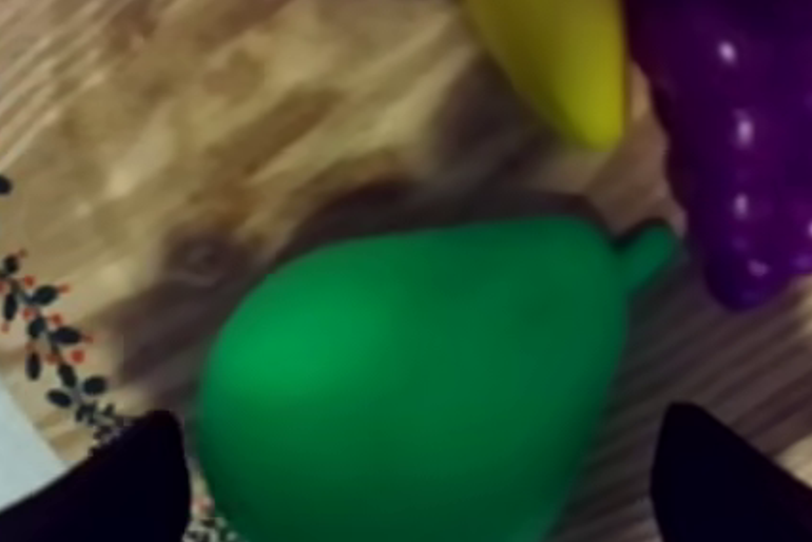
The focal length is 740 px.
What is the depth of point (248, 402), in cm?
10.6
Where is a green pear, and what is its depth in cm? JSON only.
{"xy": [411, 364], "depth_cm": 10.3}
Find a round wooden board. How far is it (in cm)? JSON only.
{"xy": [185, 73], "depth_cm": 14.4}
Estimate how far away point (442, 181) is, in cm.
14.4
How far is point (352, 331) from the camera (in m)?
0.10
